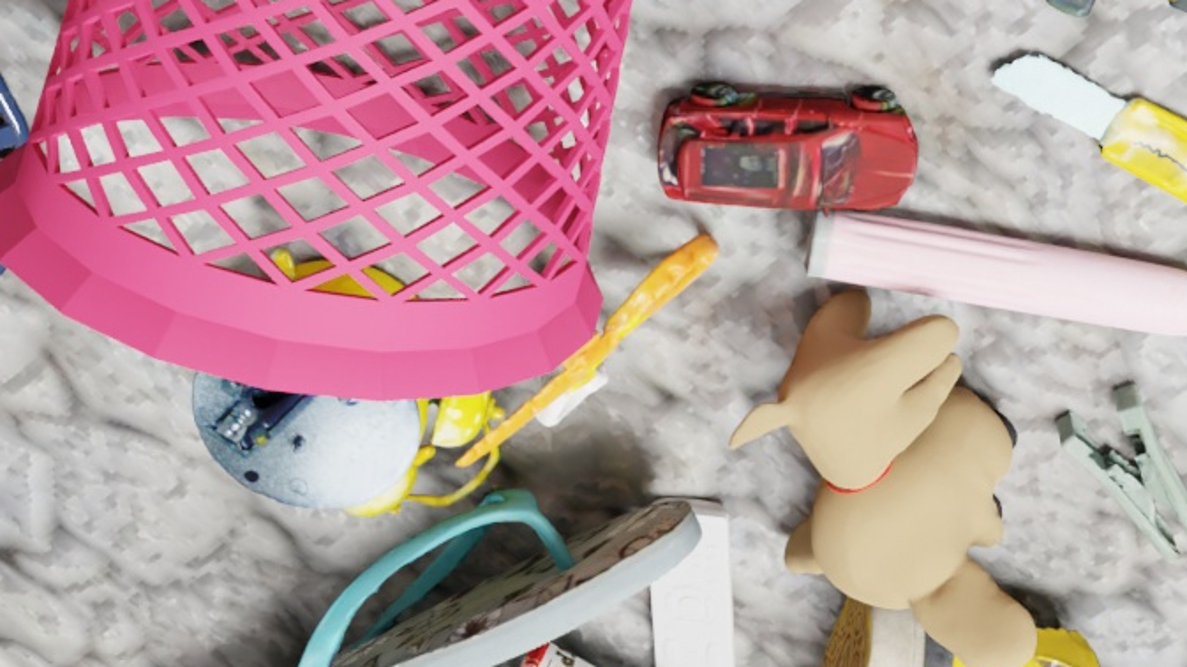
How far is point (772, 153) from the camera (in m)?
0.545
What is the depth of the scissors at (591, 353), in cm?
57.0
